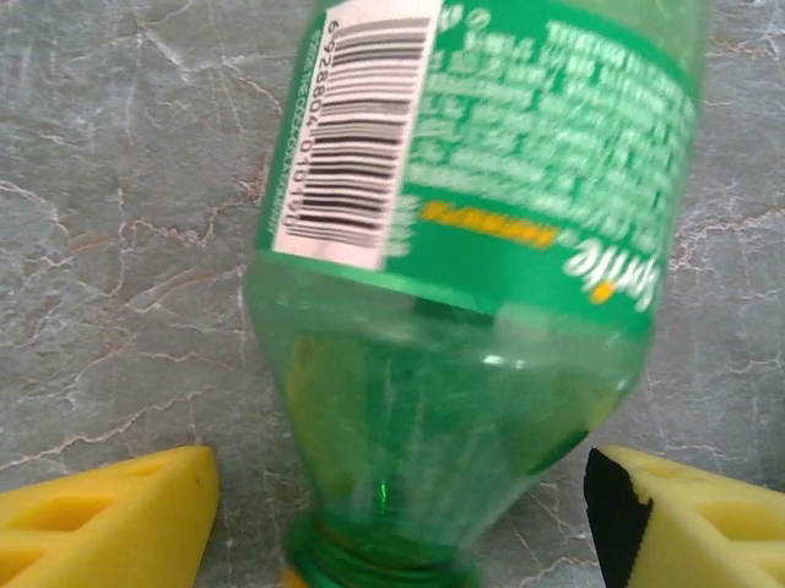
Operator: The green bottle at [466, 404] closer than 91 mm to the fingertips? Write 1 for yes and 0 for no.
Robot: 1
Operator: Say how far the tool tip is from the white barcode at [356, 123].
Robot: 6.5 cm
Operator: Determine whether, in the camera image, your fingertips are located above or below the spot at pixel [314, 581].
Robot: above
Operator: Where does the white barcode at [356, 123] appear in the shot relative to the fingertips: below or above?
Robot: above
